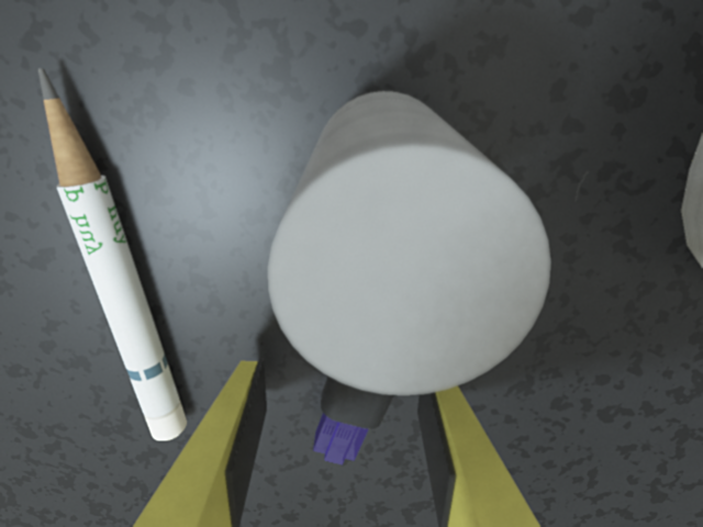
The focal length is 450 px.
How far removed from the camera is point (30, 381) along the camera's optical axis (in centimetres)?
12.6

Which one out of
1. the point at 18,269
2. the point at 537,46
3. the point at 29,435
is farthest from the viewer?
the point at 29,435

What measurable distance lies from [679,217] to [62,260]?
14.5 centimetres

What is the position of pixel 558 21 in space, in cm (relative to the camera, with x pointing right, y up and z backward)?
(3.9, 4.6, -8.6)

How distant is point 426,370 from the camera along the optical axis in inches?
2.05

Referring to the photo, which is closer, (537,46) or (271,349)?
(537,46)

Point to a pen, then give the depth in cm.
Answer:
(112,270), 10.1 cm

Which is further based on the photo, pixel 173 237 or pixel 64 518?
pixel 64 518

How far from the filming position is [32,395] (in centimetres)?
12.8

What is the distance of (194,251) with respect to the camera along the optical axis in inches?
4.26

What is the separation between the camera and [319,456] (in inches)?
5.37

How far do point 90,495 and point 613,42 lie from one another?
0.616 ft

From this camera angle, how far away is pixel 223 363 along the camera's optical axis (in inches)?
4.81

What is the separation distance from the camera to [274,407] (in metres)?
0.129

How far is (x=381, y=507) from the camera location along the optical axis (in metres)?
0.146

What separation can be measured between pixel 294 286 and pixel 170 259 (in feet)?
0.237

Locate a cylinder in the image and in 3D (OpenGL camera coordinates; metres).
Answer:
[405,253], at (0.005, 0.001, -0.046)

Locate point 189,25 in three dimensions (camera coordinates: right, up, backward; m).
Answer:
(-0.031, 0.046, -0.087)

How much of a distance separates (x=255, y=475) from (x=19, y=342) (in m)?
0.076
